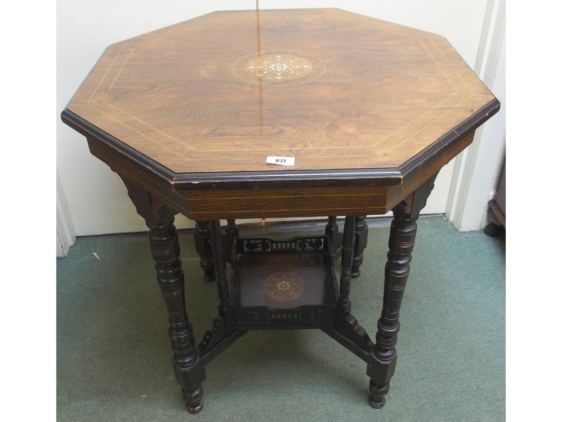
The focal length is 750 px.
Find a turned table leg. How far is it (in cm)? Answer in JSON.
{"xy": [395, 291], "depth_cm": 142.3}
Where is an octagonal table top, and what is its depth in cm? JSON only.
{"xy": [282, 97], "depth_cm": 134.5}
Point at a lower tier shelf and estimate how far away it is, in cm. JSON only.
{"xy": [283, 283], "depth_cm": 167.4}
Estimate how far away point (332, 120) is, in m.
1.269
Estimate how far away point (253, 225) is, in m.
2.106
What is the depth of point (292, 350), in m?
1.703
